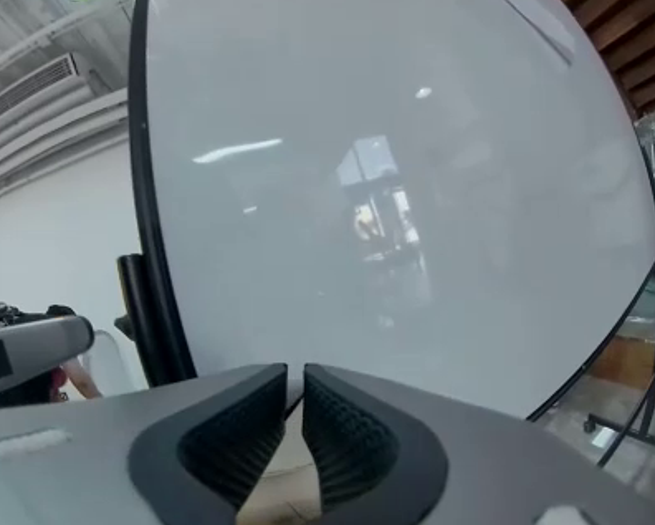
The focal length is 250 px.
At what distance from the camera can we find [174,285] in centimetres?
17.6

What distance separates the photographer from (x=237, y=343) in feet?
0.624

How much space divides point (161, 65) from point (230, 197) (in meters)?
0.165

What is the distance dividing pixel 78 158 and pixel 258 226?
101.69 inches

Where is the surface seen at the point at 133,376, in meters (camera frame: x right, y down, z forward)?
(-1.313, 0.828, 1.357)

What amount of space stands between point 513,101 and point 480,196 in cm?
17.0

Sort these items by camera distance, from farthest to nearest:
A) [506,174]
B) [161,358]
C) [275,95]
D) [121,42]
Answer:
[121,42], [506,174], [275,95], [161,358]

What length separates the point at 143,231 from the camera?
16.8cm

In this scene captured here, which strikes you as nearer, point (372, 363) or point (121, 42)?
point (372, 363)

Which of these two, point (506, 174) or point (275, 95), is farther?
point (506, 174)

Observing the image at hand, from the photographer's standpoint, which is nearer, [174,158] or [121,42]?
[174,158]

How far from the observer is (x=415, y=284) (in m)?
0.234

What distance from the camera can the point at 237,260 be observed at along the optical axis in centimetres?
19.1

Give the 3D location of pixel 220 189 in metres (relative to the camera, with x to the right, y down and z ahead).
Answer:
(-0.087, -0.060, 0.187)

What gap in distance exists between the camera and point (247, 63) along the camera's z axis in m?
0.191

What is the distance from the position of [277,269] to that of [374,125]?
16.5cm

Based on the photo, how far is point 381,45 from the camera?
22.5 cm

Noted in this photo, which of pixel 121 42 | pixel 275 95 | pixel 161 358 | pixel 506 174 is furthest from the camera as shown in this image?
pixel 121 42

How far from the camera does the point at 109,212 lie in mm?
1546

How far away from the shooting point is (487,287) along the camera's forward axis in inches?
10.25

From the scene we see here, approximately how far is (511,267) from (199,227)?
339 millimetres

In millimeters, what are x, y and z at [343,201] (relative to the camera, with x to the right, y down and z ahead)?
(14, -53, 213)

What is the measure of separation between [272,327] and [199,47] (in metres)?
0.284
